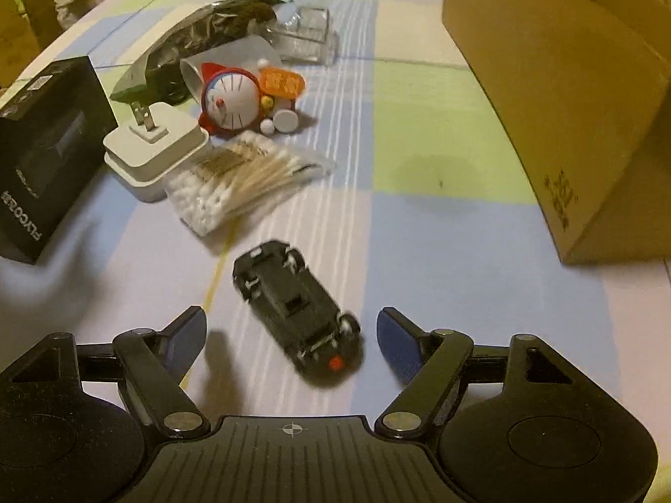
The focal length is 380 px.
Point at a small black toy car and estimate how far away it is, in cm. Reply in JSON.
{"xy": [272, 276], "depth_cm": 14.2}
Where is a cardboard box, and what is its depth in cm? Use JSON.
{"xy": [582, 65], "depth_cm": 13.1}
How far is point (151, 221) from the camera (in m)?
0.218
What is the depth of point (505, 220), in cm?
19.7
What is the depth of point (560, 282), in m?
0.168
